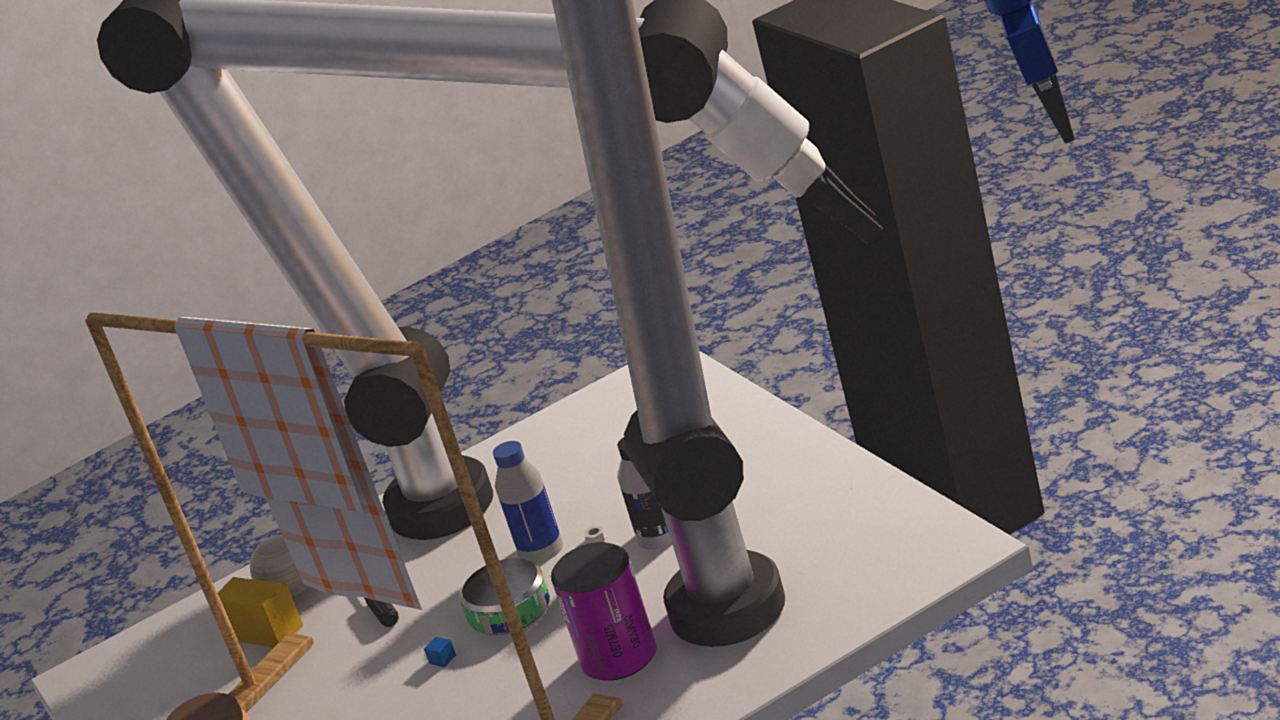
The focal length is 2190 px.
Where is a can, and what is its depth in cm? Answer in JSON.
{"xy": [603, 611], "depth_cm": 198.1}
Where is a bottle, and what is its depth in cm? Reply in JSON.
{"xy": [525, 504], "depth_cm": 218.9}
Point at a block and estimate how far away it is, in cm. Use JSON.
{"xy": [259, 610], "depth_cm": 218.8}
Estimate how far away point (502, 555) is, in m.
2.253
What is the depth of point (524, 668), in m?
1.884
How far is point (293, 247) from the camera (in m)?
2.178
